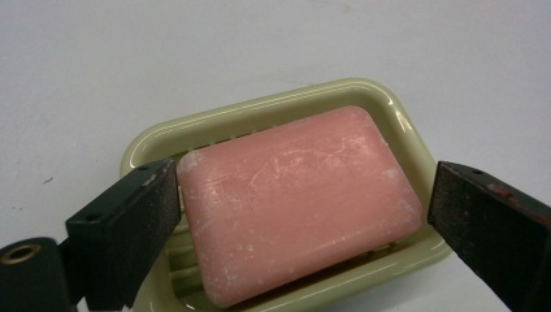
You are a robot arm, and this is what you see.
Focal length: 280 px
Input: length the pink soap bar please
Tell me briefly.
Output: It measures roughly 7 centimetres.
